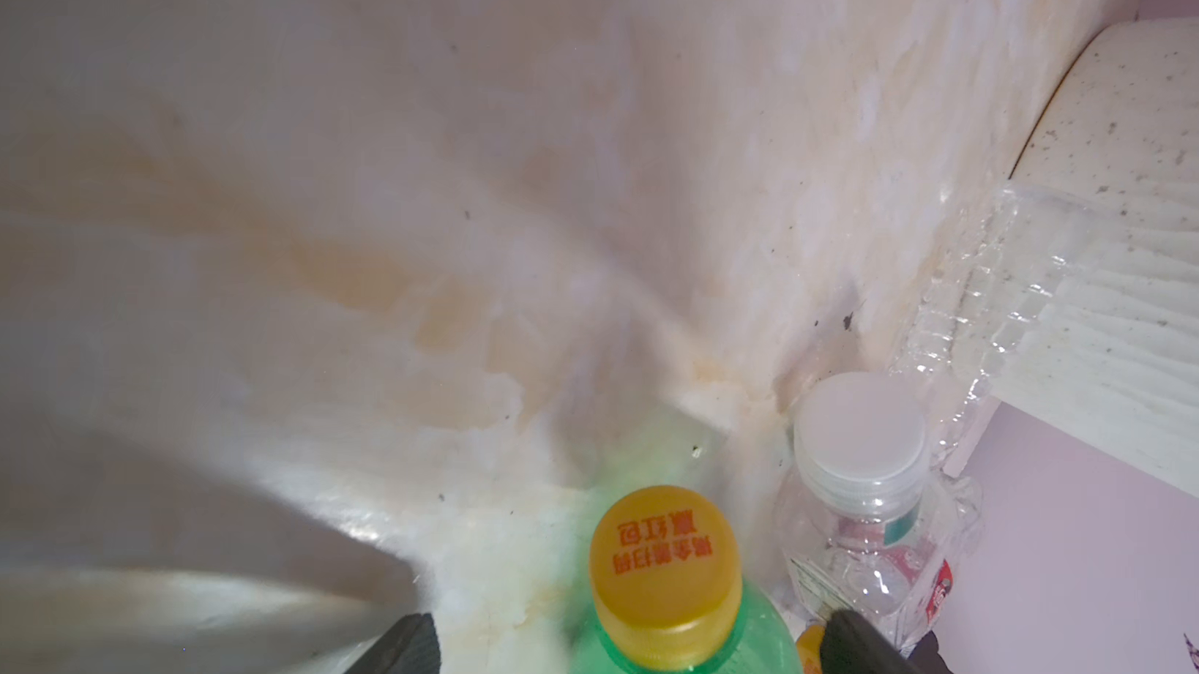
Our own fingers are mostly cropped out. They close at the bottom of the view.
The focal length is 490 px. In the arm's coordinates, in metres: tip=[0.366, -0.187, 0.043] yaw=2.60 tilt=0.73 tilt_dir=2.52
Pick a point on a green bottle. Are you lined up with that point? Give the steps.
Green bottle: pixel (684, 669)
Spot straight below the gripper: (527, 539)
Error right in the image: about 0.009 m
Error up in the image: about -0.005 m
Image right, in the arm's axes = (cos(yaw), sin(yaw)) = (cos(2.60), sin(2.60)) = (-0.857, 0.516)
Image up, in the arm's axes = (-sin(yaw), cos(yaw)) = (-0.516, -0.857)
Move = error right * image right + error up * image up = 0.009 * (-0.857, 0.516) + (-0.005) * (-0.516, -0.857) = (-0.005, 0.009) m
New position = tip + move = (0.366, -0.187) + (-0.005, 0.009) = (0.361, -0.178) m
Length of the move = sqrt((-0.005)^2 + 0.009^2) = 0.010 m
Lined up (within 0.02 m)? 0.010 < 0.02, so yes
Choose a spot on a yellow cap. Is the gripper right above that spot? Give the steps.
Yellow cap: pixel (665, 557)
Spot straight below the gripper: (527, 539)
Error right in the image: about 0.009 m
Error up in the image: about 0.017 m, after correcting for the viewing angle (in raw pixels, the point is below the landing spot)
Image right, in the arm's axes = (cos(yaw), sin(yaw)) = (cos(2.60), sin(2.60)) = (-0.857, 0.516)
Image up, in the arm's axes = (-sin(yaw), cos(yaw)) = (-0.516, -0.857)
Move = error right * image right + error up * image up = 0.009 * (-0.857, 0.516) + 0.017 * (-0.516, -0.857) = (-0.016, -0.010) m
New position = tip + move = (0.366, -0.187) + (-0.016, -0.010) = (0.350, -0.197) m
Length of the move = sqrt((-0.016)^2 + (-0.010)^2) = 0.019 m
Lined up (within 0.02 m)? 0.019 < 0.02, so yes
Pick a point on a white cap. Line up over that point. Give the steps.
White cap: pixel (860, 423)
Spot straight below the gripper: (527, 539)
Error right in the image: about 0.102 m
Error up in the image: about -0.001 m
Image right, in the arm's axes = (cos(yaw), sin(yaw)) = (cos(2.60), sin(2.60)) = (-0.857, 0.516)
Image up, in the arm's axes = (-sin(yaw), cos(yaw)) = (-0.516, -0.857)
Move = error right * image right + error up * image up = 0.102 * (-0.857, 0.516) + (-0.001) * (-0.516, -0.857) = (-0.087, 0.053) m
New position = tip + move = (0.366, -0.187) + (-0.087, 0.053) = (0.279, -0.134) m
Length of the move = sqrt((-0.087)^2 + 0.053^2) = 0.102 m
Already lined up (within 0.02 m)? 0.102 >= 0.02, so no
